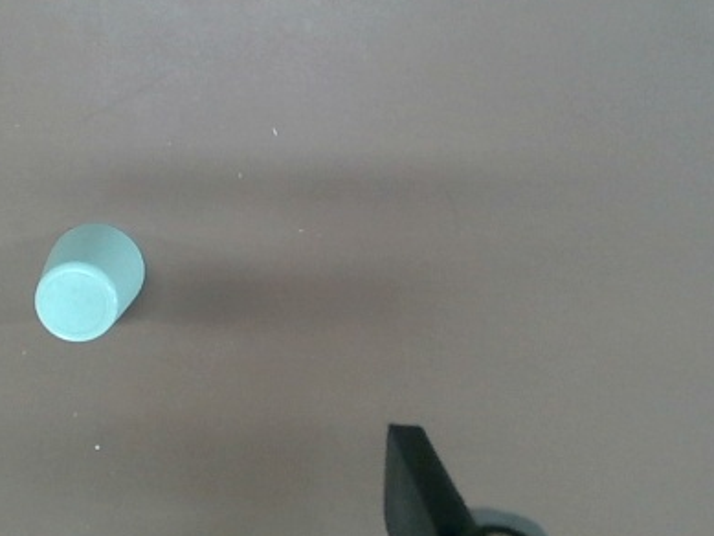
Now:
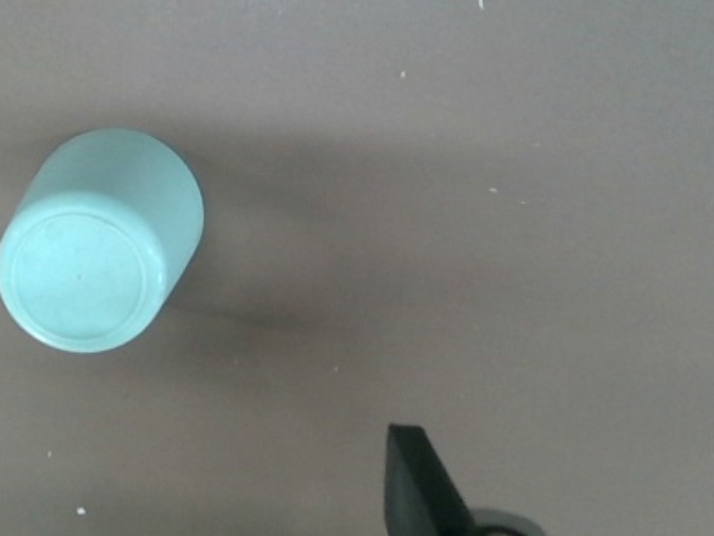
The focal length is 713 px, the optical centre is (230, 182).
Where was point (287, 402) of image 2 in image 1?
[207, 367]
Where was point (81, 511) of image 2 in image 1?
[98, 447]
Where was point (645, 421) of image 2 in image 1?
[414, 353]
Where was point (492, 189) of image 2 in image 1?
[301, 232]
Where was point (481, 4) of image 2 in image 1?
[277, 134]
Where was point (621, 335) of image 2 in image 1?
[389, 304]
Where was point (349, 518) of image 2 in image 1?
[254, 433]
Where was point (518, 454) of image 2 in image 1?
[345, 382]
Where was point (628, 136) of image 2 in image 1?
[370, 194]
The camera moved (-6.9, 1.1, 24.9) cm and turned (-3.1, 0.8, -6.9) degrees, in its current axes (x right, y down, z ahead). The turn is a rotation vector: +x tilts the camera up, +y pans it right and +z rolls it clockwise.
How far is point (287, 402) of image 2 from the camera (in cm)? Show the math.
In image 1: (207, 367)
Lens distortion: small
Without the rotation = (207, 367) rotated by (3.1, -0.8, 6.9) degrees = (178, 322)
Disparity in x = 178 - 287 = -109 px
Pixels from centre = 178 - 230 = -52 px
Depth = (focal length · move right - pixels from centre · move ahead) / disparity = (713 · (-6.9) - (-52) · 24.9) / (-109) = (-4919.7 - (-1294.8)) / (-109) = -3624.9 / (-109) = 33.3 cm
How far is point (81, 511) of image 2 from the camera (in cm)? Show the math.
In image 1: (98, 447)
Lens distortion: small
Without the rotation = (98, 447) rotated by (3.1, -0.8, 6.9) degrees = (62, 387)
Disparity in y = 387 - 511 = -124 px
Pixels from centre = 387 - 182 = 205 px
Depth = (focal length · move down - pixels from centre · move ahead) / disparity = (713 · 1.1 - 205 · 24.9) / (-124) = (784.3 - 5104.5) / (-124) = -4320.2 / (-124) = 34.8 cm
